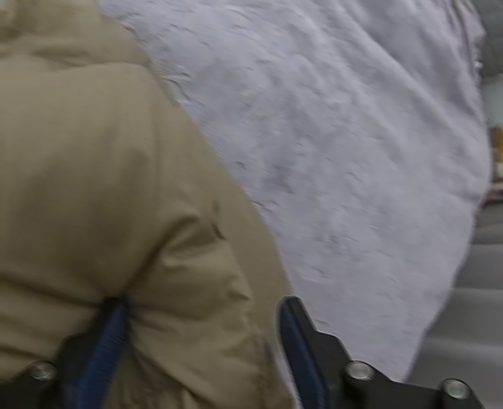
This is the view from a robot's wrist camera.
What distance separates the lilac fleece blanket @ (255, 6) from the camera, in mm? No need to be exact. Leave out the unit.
269
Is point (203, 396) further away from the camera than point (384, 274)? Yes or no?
No.
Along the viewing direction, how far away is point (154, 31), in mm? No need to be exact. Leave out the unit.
207
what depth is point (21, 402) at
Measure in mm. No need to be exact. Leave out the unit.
54
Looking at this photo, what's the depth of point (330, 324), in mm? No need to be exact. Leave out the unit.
278
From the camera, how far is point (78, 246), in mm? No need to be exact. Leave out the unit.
95
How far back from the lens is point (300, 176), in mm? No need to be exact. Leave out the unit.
274
